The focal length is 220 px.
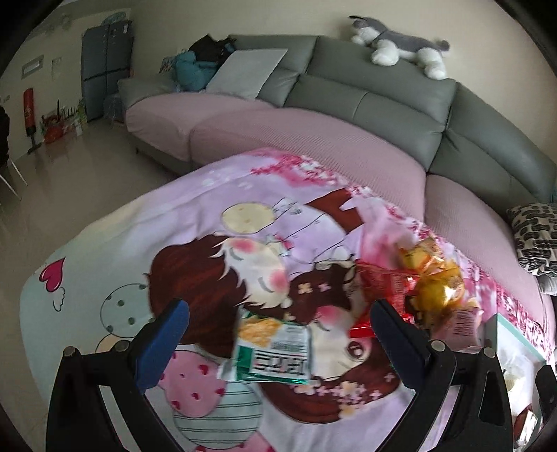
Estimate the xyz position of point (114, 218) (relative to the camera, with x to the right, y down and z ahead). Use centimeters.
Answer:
(-21.9, -1.4, 22.9)

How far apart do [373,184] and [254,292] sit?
14.87 inches

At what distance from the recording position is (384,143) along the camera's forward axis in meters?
0.74

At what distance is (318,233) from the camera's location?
0.27 meters

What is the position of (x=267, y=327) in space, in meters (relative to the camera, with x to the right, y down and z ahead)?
(-0.008, 0.081, 0.159)

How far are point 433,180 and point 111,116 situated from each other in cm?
315.6

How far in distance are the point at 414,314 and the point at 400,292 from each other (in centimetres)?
7.8

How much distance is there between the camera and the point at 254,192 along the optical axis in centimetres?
31.1

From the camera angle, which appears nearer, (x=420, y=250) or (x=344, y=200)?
(x=420, y=250)

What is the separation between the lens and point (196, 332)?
0.16 m

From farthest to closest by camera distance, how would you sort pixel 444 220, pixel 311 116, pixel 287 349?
pixel 311 116, pixel 444 220, pixel 287 349

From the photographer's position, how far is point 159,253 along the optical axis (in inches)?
8.13

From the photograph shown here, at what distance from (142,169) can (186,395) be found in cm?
145.8

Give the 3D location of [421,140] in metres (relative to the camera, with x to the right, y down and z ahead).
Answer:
(0.618, -0.380, 0.733)

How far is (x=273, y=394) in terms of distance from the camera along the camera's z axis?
0.442ft

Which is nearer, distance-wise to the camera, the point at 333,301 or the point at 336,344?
the point at 336,344

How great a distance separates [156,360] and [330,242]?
0.757ft

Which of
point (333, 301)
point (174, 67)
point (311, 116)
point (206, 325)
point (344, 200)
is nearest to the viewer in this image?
point (206, 325)

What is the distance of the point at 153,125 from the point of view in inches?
32.11

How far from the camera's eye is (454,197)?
1.749 feet

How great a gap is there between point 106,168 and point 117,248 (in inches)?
61.25

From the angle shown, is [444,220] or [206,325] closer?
[206,325]

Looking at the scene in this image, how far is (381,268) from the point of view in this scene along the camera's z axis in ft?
0.70
